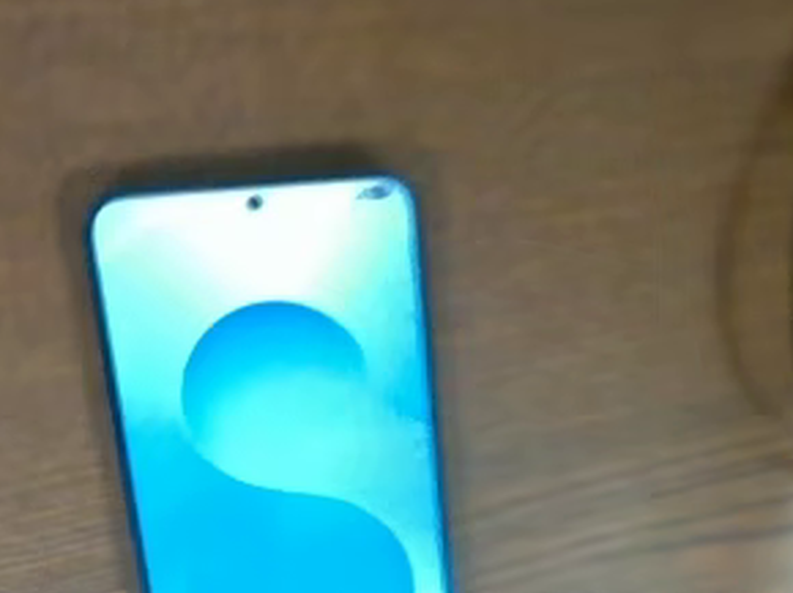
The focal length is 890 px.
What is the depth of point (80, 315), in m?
0.207
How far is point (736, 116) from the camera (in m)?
0.237
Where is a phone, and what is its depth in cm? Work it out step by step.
Position in the image: (266, 332)
Opposite edges: (129, 507), (439, 472)
Span in the image = sqrt((439 - 129)**2 + (507 - 472)**2) = 312 px
True span ~ 7.4 cm
Depth = focal length * true span / span in the image = 890 * 7.4 / 312 = 21.1 cm
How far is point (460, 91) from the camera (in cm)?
21.9
